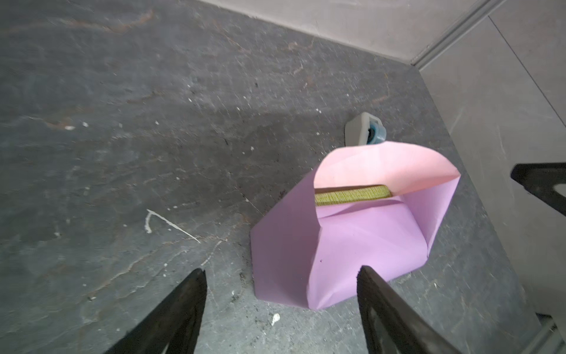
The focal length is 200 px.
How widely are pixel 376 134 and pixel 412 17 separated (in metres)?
0.43

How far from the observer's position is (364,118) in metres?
0.37

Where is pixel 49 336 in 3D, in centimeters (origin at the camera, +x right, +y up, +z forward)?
(-20.1, -13.6, 17.0)

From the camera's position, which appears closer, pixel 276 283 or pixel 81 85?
pixel 276 283

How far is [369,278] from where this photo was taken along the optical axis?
0.08 m

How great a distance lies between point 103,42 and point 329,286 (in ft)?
1.31

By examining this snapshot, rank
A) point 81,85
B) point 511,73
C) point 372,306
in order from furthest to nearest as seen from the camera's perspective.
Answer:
point 511,73
point 81,85
point 372,306

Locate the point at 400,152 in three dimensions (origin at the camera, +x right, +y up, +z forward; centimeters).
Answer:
(9.8, 1.1, 16.3)

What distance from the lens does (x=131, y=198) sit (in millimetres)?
227

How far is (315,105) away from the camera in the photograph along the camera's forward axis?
40.3cm

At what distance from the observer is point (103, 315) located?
187 mm

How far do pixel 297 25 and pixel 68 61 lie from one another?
431 mm

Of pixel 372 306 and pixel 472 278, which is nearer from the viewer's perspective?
pixel 372 306

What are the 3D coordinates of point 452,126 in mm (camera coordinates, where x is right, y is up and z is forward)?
(540, 121, 625)

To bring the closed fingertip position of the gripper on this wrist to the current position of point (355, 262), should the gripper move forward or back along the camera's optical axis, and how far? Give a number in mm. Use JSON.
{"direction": "forward", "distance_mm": 57}

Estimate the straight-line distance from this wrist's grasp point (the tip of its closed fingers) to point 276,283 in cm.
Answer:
9.0

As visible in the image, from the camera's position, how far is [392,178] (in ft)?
0.62

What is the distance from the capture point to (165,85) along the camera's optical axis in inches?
11.45

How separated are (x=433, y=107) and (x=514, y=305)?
49.1 centimetres

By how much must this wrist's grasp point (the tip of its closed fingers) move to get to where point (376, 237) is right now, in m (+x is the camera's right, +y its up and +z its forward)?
(0.079, -0.004, 0.072)

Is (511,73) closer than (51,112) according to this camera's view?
No

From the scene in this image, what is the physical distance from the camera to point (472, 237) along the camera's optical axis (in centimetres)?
45.7

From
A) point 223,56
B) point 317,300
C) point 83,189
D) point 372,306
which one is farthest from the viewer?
point 223,56

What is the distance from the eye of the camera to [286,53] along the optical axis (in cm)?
42.4

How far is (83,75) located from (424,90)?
2.674ft

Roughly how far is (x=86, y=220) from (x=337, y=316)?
32.1 cm

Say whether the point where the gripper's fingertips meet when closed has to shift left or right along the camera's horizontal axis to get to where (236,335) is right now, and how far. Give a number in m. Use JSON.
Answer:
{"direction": "left", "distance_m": 0.051}
